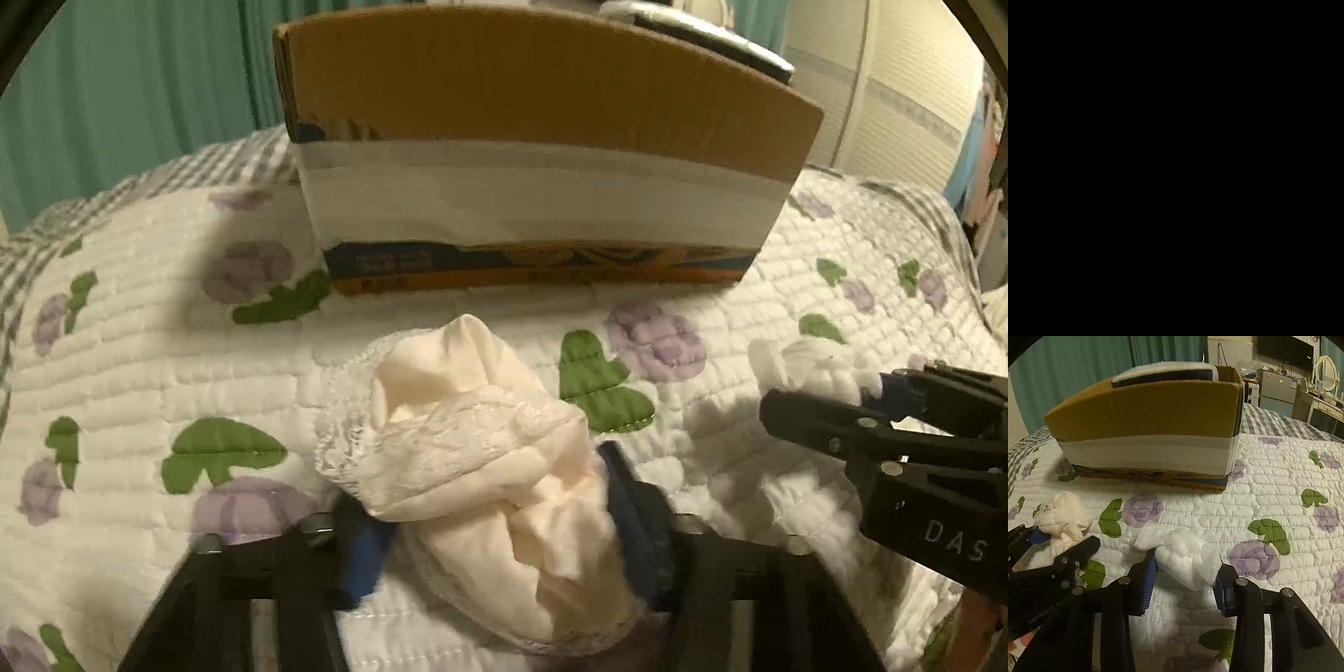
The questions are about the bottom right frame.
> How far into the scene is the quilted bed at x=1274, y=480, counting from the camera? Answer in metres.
Depth: 0.16 metres.
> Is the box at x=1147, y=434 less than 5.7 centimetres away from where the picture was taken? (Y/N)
N
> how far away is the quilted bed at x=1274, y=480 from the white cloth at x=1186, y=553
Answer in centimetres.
Around 14 centimetres, point to point.
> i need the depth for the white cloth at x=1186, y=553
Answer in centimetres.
That's 10 centimetres.
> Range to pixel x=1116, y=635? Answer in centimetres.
4 centimetres or so.
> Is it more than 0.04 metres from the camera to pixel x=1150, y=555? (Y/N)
Y
